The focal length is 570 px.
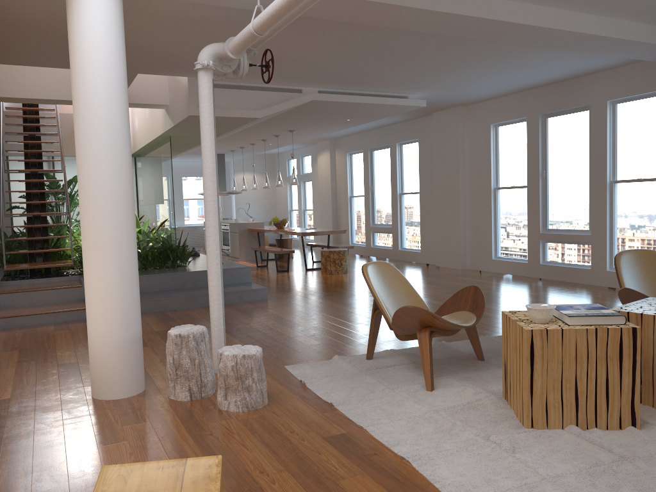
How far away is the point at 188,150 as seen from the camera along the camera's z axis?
1139 cm

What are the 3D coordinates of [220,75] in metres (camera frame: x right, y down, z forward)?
(-0.83, -1.31, 4.37)

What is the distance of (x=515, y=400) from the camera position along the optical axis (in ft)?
9.95

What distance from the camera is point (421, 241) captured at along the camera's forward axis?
10.7 m

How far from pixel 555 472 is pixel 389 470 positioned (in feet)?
2.25

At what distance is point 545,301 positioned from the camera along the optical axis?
6.37 meters

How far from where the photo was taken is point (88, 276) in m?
3.50

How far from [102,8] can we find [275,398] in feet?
8.40

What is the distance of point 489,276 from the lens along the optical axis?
8.59 metres

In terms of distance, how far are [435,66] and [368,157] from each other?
18.9 feet

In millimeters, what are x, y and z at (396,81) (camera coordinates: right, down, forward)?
(883, -2108, 7287)

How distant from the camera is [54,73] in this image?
7.02 metres

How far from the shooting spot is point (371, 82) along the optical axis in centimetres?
727

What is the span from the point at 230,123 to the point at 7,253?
3339 mm

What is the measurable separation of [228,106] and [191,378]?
4370 millimetres

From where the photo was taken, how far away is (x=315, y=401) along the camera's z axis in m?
3.38

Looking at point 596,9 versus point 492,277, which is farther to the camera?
point 492,277

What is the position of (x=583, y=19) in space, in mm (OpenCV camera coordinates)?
(2290, -2031, 5096)

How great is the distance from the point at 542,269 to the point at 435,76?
3.19m

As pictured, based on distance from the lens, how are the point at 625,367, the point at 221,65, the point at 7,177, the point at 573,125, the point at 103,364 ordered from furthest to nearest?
the point at 7,177, the point at 573,125, the point at 221,65, the point at 103,364, the point at 625,367

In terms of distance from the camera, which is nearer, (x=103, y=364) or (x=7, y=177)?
(x=103, y=364)

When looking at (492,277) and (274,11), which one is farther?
(492,277)

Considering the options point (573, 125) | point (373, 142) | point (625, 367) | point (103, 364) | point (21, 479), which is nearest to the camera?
point (21, 479)
